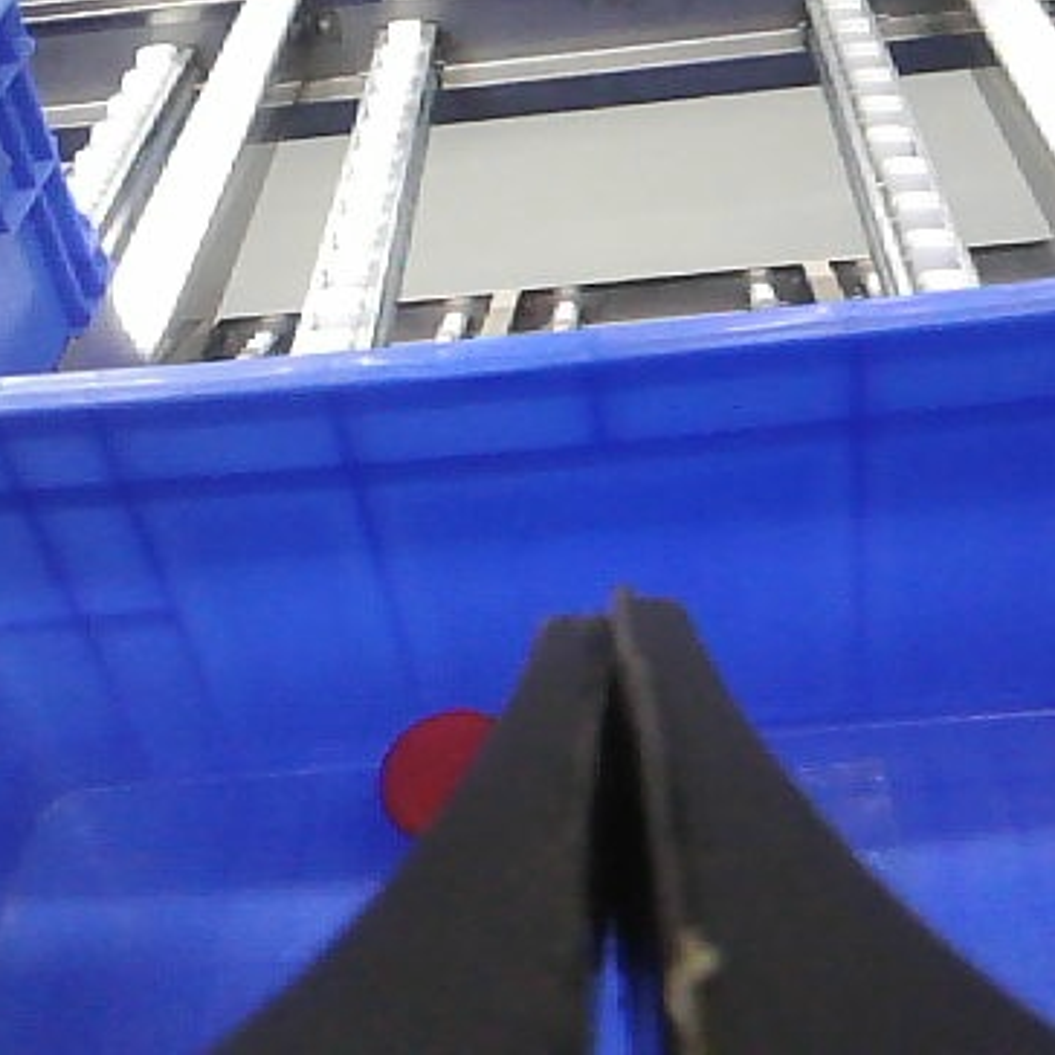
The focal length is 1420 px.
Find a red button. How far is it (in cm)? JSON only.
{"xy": [430, 757], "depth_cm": 37.8}
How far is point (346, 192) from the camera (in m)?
0.819
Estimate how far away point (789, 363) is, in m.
0.375
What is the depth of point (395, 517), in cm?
40.4
